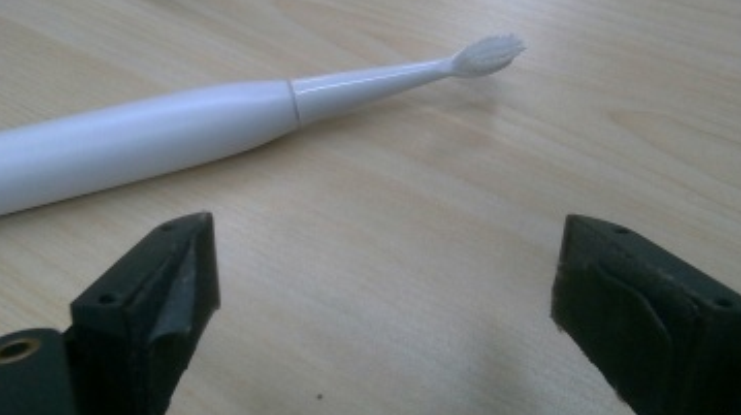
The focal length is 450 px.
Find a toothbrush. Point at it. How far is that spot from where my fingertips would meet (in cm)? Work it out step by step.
Where the fingertips would meet: at (379, 232), depth: about 11.2 cm
Toothbrush: at (114, 149), depth: about 14.2 cm
Ahead = object depth - fingertip depth = 14.2 - 11.2 = 3.0 cm
Right of the fingertips: about -8.2 cm
Down from the fingertips: about -2.4 cm
Straight-line distance = sqrt(ahead^2 + right^2 + down^2) = sqrt(3.0^2 + (-8.2)^2 + (-2.4)^2) = 9.1 cm
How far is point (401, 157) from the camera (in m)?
0.155
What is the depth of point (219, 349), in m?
0.125
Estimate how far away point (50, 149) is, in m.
0.140
